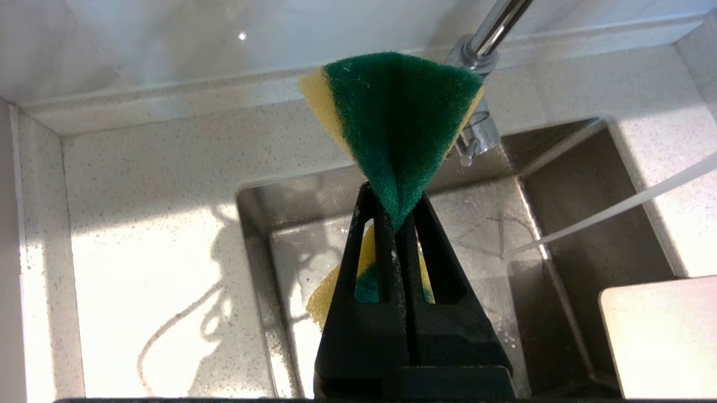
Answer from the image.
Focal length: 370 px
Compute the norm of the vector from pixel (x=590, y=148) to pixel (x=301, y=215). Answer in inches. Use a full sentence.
The straight-line distance between pixel (x=590, y=148) and pixel (x=301, y=215) is 17.2 in.
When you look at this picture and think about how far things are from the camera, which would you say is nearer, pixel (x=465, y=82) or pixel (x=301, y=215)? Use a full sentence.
Of pixel (x=465, y=82) and pixel (x=301, y=215), the shallower in depth is pixel (x=465, y=82).
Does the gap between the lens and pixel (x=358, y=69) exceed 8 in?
No
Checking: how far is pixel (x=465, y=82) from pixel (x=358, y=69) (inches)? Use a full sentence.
Pixel (x=358, y=69) lies at a distance from pixel (x=465, y=82) of about 1.0 in.
